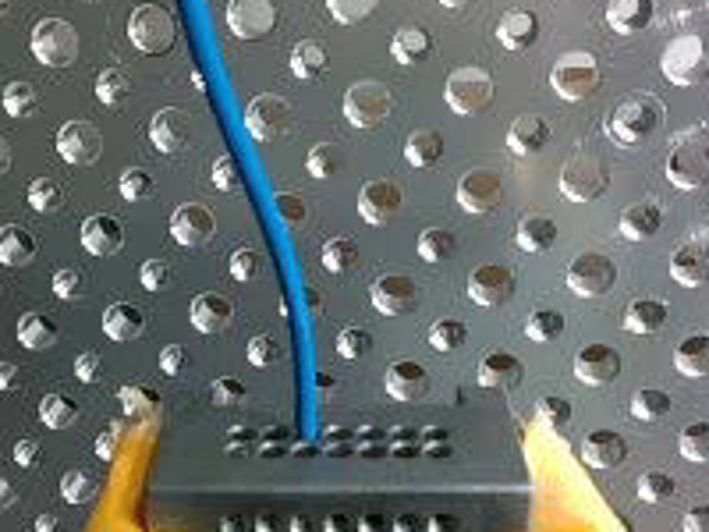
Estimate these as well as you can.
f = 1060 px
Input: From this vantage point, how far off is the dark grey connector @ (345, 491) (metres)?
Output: 0.109 metres
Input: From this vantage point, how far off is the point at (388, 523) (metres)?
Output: 0.109 metres
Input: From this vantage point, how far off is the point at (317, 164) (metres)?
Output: 0.219 metres
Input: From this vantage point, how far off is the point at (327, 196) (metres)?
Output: 0.219 metres
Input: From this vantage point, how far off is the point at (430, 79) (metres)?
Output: 0.209 metres
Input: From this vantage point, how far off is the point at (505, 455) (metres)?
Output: 0.113 metres
